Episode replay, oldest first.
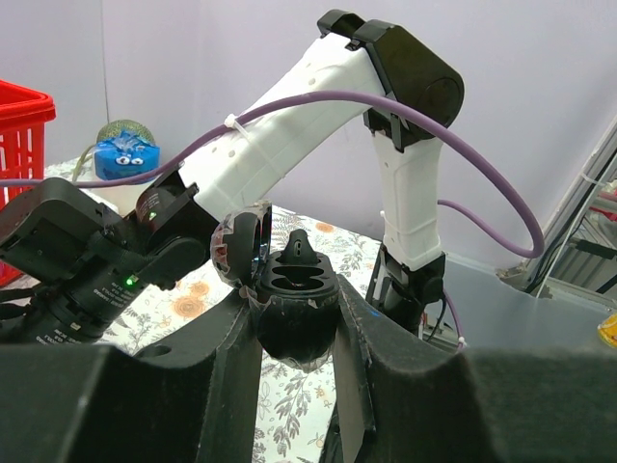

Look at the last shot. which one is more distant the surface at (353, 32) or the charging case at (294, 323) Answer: My answer is the surface at (353, 32).
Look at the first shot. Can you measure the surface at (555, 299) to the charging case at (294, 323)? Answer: Approximately 33.1in.
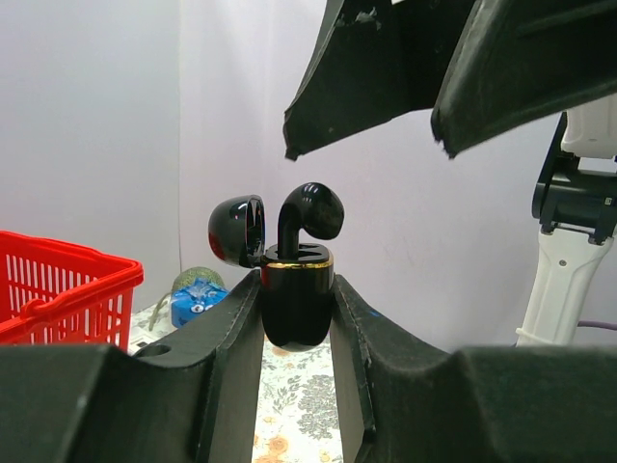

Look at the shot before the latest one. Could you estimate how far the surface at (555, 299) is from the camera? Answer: The surface at (555, 299) sits about 29.8in away.
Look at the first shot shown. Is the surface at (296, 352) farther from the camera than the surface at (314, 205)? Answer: Nope
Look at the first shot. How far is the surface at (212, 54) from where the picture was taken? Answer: Roughly 31.0in.
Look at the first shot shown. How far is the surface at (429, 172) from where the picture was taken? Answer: 15.8in from the camera.
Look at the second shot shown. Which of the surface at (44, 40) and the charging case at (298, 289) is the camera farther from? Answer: The surface at (44, 40), it's more distant.
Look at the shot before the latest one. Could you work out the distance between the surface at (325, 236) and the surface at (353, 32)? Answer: About 19.6in.
